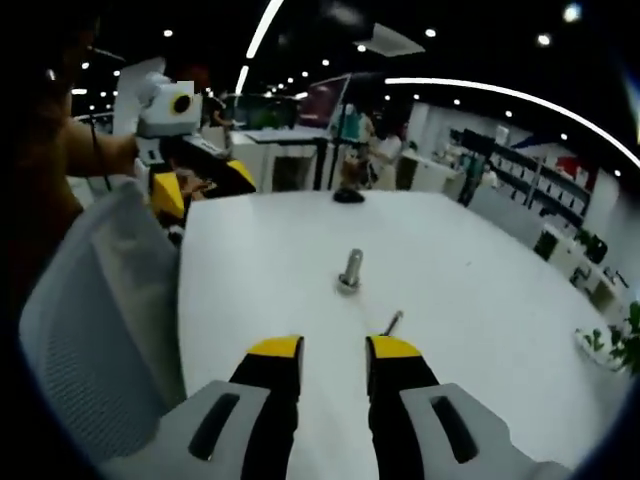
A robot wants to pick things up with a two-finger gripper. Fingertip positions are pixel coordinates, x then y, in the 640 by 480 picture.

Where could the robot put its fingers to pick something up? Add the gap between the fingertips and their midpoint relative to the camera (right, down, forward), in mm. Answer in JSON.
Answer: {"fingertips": [[332, 266], [371, 276]], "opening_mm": 57, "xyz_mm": [35, 39, 297]}

